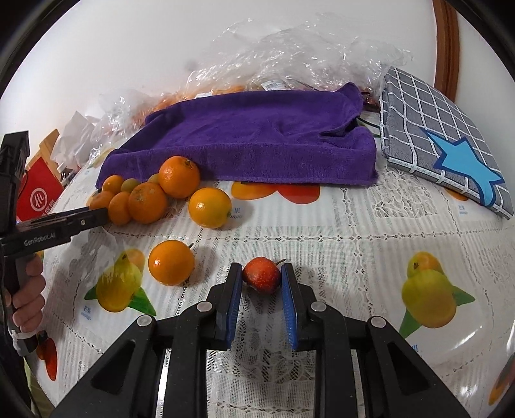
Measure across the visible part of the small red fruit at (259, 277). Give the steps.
Physical size ≈ 1.9 cm
Opposite edges: (253, 288), (271, 260)
Apparent size = √((271 - 253)² + (288 - 260)²) = 33 px
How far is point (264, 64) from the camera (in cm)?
33.7
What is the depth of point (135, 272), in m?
0.14
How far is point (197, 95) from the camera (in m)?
0.37
